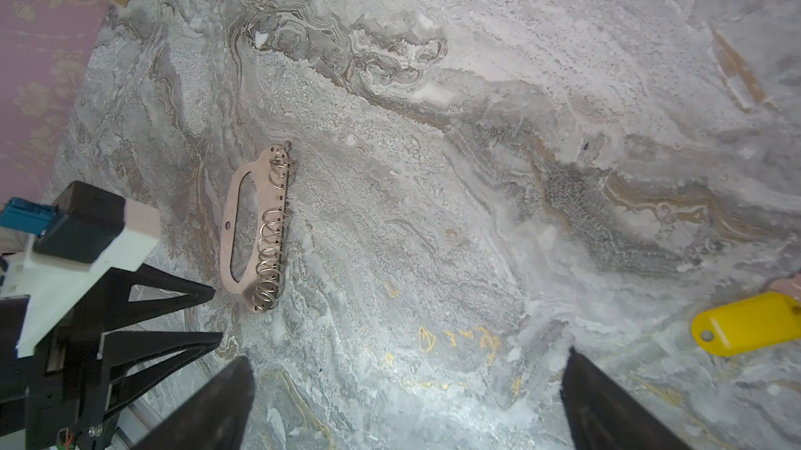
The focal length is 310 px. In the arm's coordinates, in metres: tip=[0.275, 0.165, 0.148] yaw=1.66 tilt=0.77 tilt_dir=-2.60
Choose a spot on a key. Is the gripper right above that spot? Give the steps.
Key: pixel (750, 325)
Where the gripper would land: (479, 312)
Gap right in the image ≈ 0.140 m
Gap up in the image ≈ 0.001 m
Image right, in the arm's axes = (cos(yaw), sin(yaw)) = (cos(1.66), sin(1.66)) = (-0.089, 0.996)
Image up, in the arm's axes = (-sin(yaw), cos(yaw)) = (-0.996, -0.089)
Move = gap right * image right + gap up * image up = 0.140 * (-0.089, 0.996) + 0.001 * (-0.996, -0.089) = (-0.013, 0.139) m
Target = tip + move = (0.275, 0.165) + (-0.013, 0.139) = (0.262, 0.304) m
Distance to move = sqrt((-0.013)^2 + 0.139^2) = 0.140 m
Lined up (within 0.02 m)? 0.140 >= 0.02, so no
